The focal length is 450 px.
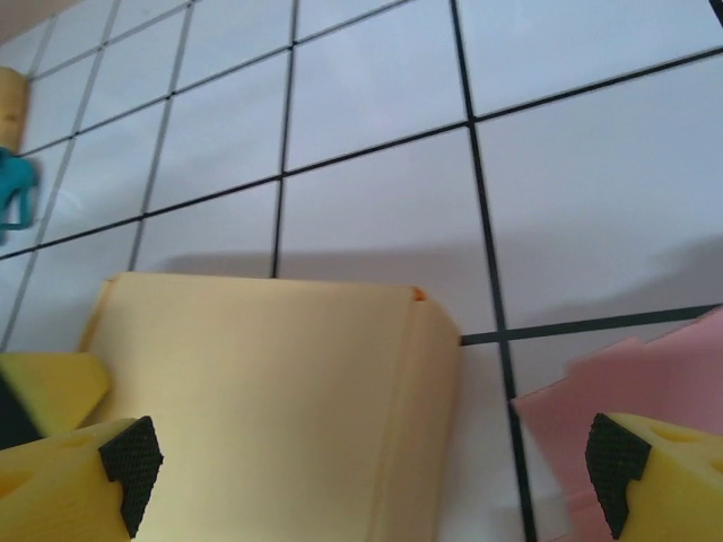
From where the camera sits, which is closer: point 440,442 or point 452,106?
point 440,442

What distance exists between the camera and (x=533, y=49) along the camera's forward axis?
0.20 m

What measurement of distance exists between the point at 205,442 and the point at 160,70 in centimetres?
29.6

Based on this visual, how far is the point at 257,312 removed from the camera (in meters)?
0.16

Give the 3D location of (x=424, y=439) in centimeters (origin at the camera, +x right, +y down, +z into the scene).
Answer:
(1.9, 5.1, 13.7)

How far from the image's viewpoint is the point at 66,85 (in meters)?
0.39

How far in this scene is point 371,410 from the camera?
12.8 centimetres

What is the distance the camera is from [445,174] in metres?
0.20

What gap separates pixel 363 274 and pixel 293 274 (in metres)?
0.04

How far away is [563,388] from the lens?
14.5 centimetres

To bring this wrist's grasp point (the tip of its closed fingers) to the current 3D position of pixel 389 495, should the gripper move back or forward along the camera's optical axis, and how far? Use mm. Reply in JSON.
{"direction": "forward", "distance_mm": 26}

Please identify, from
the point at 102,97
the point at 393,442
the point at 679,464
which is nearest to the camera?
the point at 679,464

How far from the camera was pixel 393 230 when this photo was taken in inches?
7.71

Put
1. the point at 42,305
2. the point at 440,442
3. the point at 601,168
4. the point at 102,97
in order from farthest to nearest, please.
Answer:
the point at 102,97, the point at 42,305, the point at 601,168, the point at 440,442

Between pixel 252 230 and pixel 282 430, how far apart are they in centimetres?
12.1

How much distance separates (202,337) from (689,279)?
0.550ft

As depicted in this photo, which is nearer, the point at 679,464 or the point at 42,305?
the point at 679,464

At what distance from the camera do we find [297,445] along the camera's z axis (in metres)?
0.13

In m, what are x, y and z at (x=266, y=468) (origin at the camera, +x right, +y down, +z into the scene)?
(-0.029, 0.058, 0.135)

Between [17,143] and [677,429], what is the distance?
47.8cm

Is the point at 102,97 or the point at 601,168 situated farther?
the point at 102,97

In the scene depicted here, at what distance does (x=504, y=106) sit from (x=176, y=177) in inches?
7.60

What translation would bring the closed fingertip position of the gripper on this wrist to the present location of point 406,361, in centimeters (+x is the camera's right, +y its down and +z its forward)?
(1.1, -0.9, 3.8)

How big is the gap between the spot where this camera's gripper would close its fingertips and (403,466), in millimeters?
39

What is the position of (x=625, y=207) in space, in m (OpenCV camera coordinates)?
(0.095, -0.025, 0.160)

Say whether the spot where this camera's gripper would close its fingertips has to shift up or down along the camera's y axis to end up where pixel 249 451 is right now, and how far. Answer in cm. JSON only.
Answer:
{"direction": "down", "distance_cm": 2.0}

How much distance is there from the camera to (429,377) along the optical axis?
14.0cm
